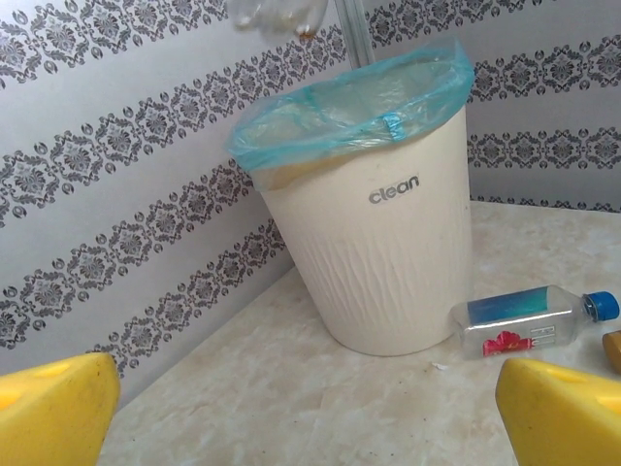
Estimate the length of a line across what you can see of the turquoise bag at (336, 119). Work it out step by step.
Real span ≈ 24.8 cm
Edge pixels: (231, 156), (473, 72)
Apparent span = √((473 - 231)² + (156 - 72)²) = 256 px
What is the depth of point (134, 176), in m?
0.544
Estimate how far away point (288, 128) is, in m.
0.532
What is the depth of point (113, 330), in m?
0.550
